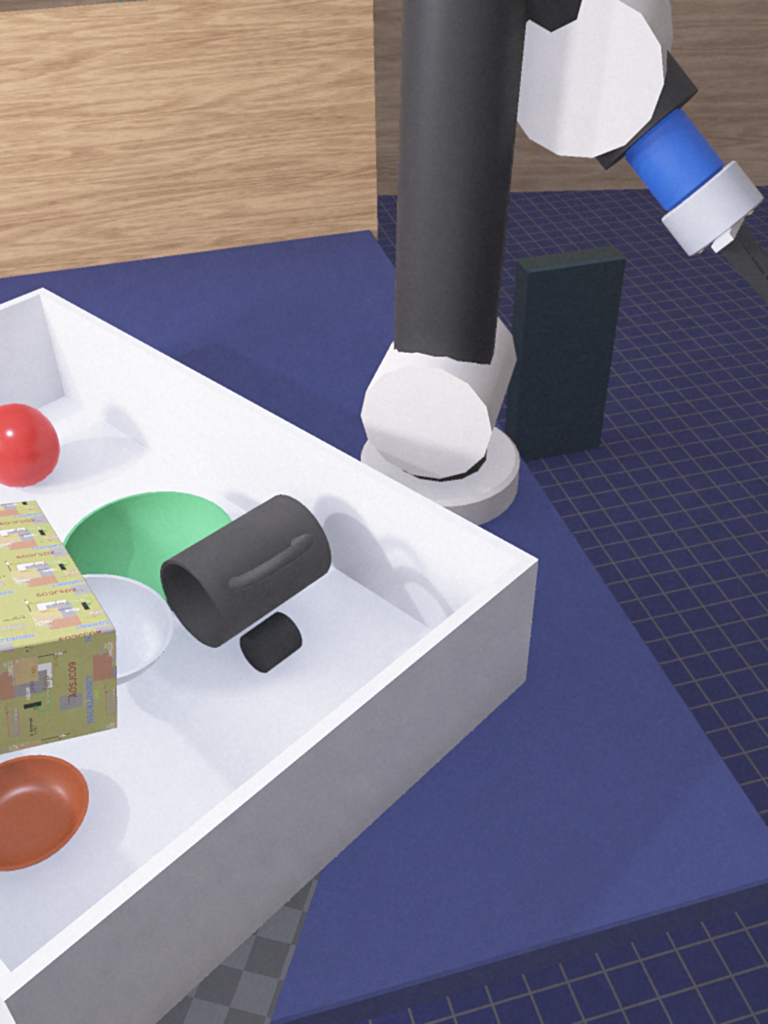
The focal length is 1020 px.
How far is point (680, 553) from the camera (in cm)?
190.1
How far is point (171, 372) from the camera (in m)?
0.887
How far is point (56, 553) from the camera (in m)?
0.647
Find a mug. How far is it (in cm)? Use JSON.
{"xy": [244, 571], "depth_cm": 72.2}
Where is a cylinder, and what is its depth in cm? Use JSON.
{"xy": [270, 642], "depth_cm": 74.6}
